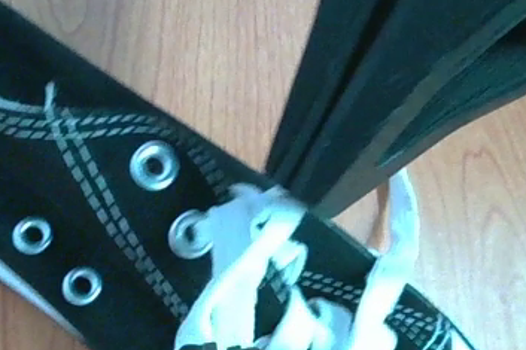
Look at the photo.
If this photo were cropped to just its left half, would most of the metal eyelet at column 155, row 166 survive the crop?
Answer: yes
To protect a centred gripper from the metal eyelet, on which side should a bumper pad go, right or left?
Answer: left
